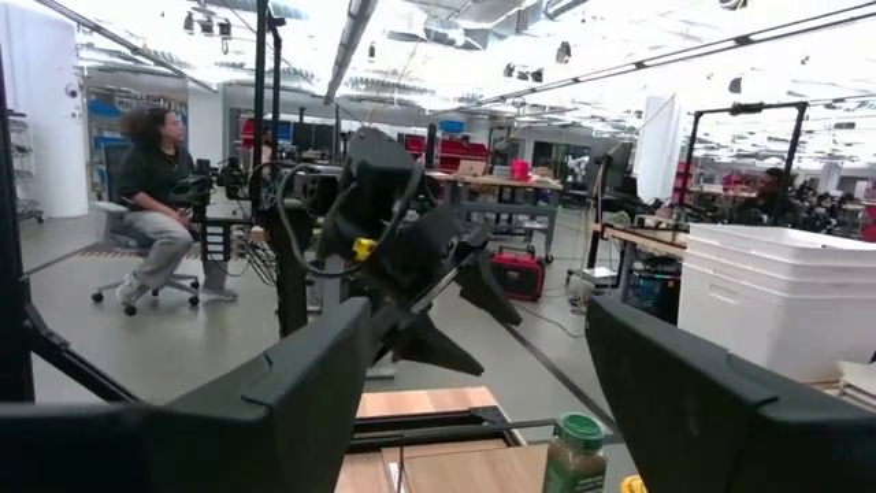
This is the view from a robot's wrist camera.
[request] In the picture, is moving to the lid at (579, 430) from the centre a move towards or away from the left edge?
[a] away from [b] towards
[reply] a
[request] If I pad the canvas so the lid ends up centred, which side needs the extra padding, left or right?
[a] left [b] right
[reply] b
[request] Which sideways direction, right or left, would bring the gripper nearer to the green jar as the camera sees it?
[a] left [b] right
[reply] b
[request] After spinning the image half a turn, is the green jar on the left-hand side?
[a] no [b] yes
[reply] b
